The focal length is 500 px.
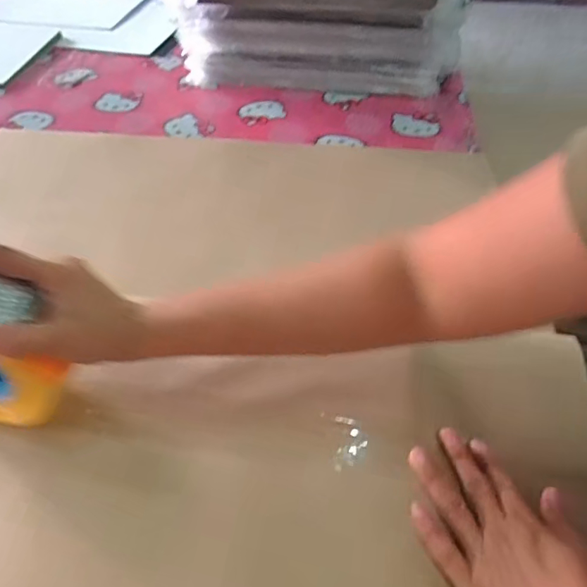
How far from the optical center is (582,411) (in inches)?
17.43

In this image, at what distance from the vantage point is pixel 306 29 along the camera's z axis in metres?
0.78

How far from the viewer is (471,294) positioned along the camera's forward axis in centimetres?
31.1

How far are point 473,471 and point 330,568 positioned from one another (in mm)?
137

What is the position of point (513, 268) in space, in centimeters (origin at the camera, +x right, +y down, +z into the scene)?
(12.6, -1.6, 29.0)

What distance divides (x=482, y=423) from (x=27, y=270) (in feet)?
1.24

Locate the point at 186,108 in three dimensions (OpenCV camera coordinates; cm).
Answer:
(-18.5, -32.0, 81.4)

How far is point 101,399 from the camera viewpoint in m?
0.42

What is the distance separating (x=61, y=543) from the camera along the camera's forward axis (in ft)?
1.27

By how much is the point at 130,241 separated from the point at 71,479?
329 millimetres

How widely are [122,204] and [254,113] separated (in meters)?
0.30

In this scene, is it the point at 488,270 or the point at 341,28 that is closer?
the point at 488,270

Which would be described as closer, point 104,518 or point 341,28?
point 104,518

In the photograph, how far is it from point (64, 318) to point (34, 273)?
38 mm

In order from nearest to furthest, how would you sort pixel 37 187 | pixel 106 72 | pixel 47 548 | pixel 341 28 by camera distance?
1. pixel 47 548
2. pixel 37 187
3. pixel 341 28
4. pixel 106 72

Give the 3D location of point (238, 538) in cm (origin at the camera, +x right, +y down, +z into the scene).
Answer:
(-4.5, 19.2, 42.0)

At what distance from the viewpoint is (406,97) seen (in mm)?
841

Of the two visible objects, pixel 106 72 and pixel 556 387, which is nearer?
pixel 556 387

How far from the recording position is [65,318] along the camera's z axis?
33.1 centimetres

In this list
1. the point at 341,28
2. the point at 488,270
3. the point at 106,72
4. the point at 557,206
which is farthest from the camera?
the point at 106,72

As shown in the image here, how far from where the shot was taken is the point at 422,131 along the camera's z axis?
781mm

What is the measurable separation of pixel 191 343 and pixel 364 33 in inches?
25.42

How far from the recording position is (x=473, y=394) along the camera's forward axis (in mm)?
445
